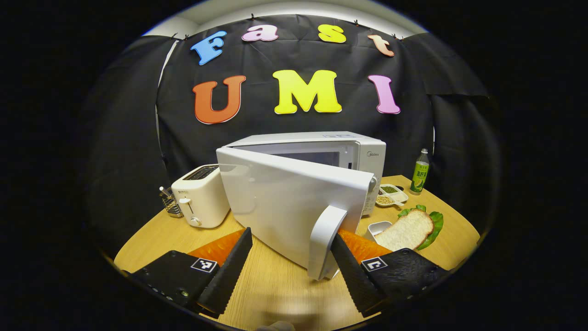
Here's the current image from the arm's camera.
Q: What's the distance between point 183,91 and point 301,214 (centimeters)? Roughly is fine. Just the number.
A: 92
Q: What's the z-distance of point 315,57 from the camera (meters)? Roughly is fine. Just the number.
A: 0.59
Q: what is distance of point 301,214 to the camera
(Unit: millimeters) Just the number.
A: 168
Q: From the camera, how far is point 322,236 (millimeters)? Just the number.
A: 121
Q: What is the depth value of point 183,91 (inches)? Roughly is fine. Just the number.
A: 21
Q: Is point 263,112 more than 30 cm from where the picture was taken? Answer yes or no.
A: yes
